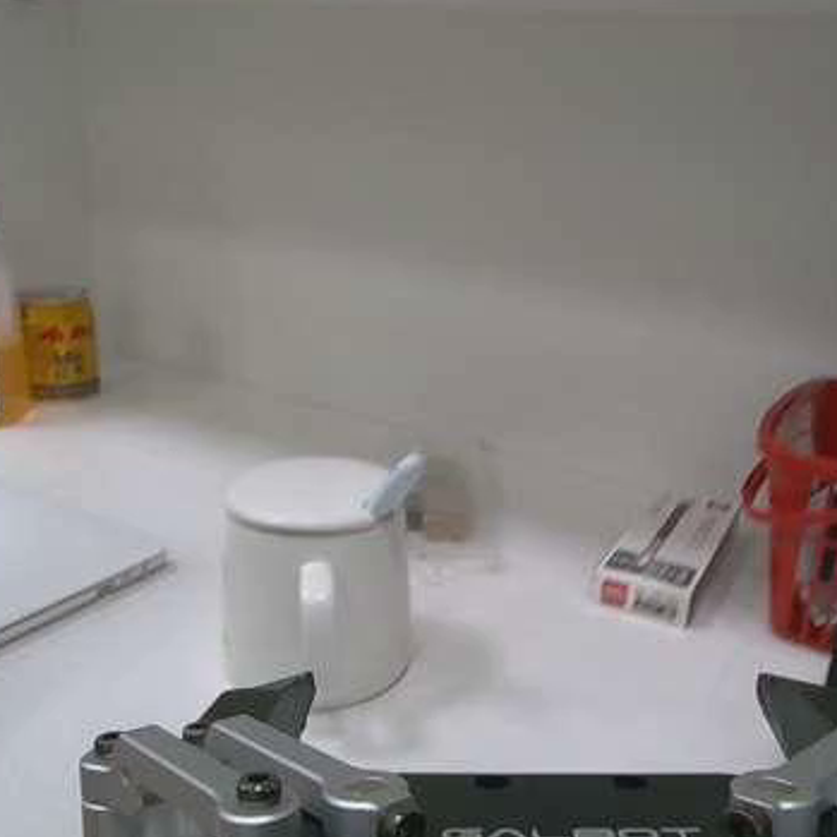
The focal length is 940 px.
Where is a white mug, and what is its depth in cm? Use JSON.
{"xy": [315, 595], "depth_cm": 38.6}
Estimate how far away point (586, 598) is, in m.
0.55
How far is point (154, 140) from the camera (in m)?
0.84
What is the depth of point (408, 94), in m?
0.71
